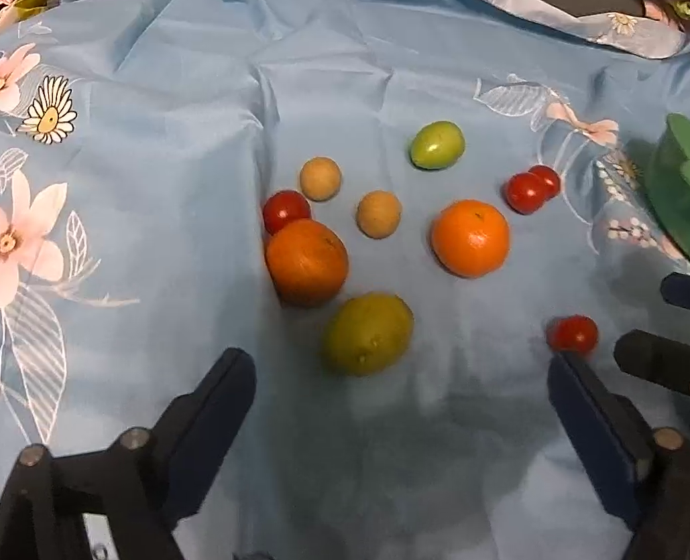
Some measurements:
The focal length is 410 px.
Q: distance from camera to the yellow-green lemon at <367, 333>? No need to be exact. Reply in plain English.
A: From the lens, the yellow-green lemon at <367, 333> is about 17 centimeters away.
Q: The blue floral cloth at <192, 87> — depth? No need to be exact. Reply in plain English.
A: Measured from the camera, the blue floral cloth at <192, 87> is 25 centimeters away.
Q: How far away from the viewer does the point at <520, 193> sit? No need to be exact. Reply in plain English.
A: Seen from the camera, the point at <520, 193> lies at a depth of 26 centimeters.
